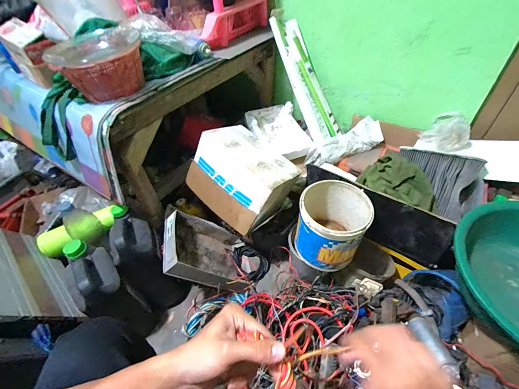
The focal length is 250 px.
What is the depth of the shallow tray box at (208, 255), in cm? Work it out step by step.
Edges: (163, 240), (239, 240)
True size ≈ 25.9 cm
Apparent size = 239 − 163 = 76 px
Depth = focal length × true size / apparent size = 250 × 25.9 / 76 = 85.2 cm
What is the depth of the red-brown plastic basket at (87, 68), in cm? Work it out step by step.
Edges: (42, 58), (141, 59)
True size ≈ 24.3 cm
Apparent size = √((141 − 42)² + (59 − 58)²) = 99 px
Depth = focal length × true size / apparent size = 250 × 24.3 / 99 = 61.4 cm
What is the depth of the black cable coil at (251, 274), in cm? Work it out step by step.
Edges: (234, 247), (259, 281)
True size ≈ 15.2 cm
Apparent size = √((259 − 234)² + (281 − 247)²) = 42 px
Depth = focal length × true size / apparent size = 250 × 15.2 / 42 = 90.5 cm
